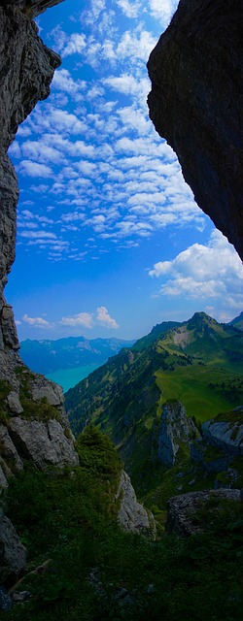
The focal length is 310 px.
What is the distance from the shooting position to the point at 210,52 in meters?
11.4

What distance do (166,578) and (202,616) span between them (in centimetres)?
333

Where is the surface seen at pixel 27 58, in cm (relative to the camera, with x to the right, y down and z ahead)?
(-699, -1879, 2330)

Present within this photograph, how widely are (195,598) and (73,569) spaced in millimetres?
6014

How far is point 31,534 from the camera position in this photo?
16781 millimetres

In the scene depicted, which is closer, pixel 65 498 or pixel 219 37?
pixel 219 37

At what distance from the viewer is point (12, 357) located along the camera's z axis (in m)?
33.4

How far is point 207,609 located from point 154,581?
11.6ft

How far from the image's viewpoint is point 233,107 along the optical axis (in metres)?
11.1

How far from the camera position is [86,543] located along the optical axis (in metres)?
13.7

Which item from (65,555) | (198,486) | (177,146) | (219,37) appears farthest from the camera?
(198,486)

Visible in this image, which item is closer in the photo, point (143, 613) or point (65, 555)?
point (143, 613)

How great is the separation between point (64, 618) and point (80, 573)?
11.0ft

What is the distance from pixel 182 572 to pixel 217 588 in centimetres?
211

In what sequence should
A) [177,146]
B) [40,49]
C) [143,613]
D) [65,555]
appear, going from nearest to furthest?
[143,613] < [65,555] < [177,146] < [40,49]

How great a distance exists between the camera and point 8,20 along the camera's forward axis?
15531 millimetres

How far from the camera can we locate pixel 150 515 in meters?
33.6

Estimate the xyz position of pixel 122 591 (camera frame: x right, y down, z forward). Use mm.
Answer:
(48, 9208, 10234)

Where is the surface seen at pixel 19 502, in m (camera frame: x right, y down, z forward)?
(-5.99, 11.33, 18.45)

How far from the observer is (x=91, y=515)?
1948 centimetres

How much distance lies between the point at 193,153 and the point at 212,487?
4776 cm

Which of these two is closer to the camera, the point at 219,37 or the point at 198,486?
the point at 219,37

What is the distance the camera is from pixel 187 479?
66812 millimetres
